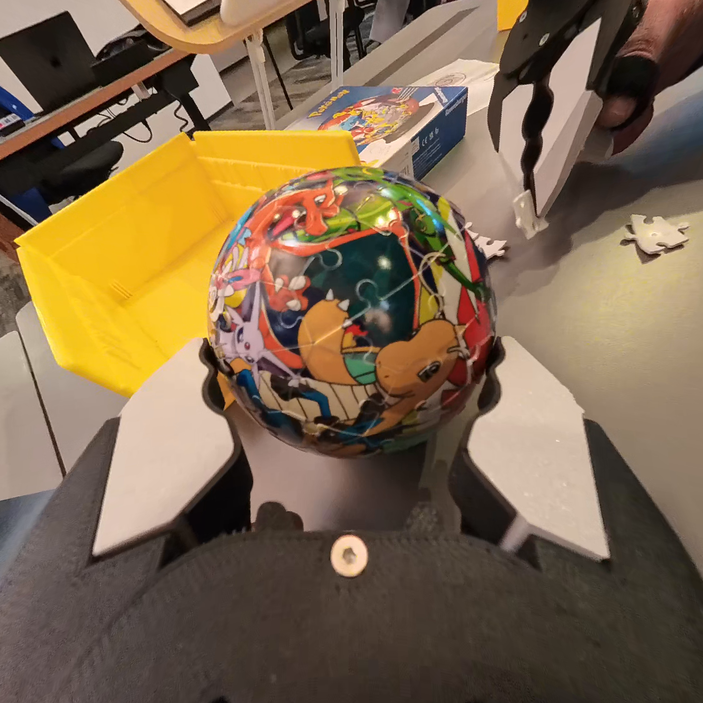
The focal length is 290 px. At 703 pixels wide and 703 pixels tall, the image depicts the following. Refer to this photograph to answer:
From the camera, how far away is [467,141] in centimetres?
34.8

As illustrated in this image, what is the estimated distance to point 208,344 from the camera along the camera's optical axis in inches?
4.49

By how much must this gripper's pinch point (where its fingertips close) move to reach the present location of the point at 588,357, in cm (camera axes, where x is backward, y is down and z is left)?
(-2.8, 1.4, -13.7)

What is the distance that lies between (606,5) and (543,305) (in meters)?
0.164

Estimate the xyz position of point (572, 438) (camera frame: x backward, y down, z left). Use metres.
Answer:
(-0.074, 0.022, -0.055)

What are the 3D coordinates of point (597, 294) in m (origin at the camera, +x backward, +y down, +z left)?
(-0.191, -0.037, -0.159)

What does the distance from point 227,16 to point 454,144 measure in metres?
0.261

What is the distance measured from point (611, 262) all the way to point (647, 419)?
0.113 m

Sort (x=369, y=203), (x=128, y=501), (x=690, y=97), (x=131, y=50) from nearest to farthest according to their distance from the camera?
(x=128, y=501), (x=369, y=203), (x=690, y=97), (x=131, y=50)

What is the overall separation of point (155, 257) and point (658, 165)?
0.518 m

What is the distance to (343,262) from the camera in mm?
84

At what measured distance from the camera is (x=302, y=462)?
0.187 meters

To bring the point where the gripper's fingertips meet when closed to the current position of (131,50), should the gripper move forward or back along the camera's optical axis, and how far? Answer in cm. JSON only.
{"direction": "forward", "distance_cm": 103.2}

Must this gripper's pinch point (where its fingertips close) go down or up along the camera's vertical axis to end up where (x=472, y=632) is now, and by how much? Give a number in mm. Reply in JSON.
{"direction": "down", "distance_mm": 49}

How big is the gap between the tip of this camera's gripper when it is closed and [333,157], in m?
0.153

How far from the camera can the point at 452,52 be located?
1.795 feet

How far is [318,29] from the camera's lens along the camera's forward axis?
2296mm

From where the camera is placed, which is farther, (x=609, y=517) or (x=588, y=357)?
(x=588, y=357)

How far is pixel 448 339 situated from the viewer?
0.091 metres

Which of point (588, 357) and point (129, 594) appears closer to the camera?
point (129, 594)

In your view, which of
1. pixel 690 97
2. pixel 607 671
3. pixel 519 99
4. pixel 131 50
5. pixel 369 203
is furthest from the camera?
pixel 131 50

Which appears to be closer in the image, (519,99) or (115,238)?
(519,99)

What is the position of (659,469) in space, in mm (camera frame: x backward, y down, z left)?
(-134, 54, -140)

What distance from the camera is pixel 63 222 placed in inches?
12.10

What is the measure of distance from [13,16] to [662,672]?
4859 mm

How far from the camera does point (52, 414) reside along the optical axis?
0.291 m

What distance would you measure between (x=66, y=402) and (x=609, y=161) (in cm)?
55.6
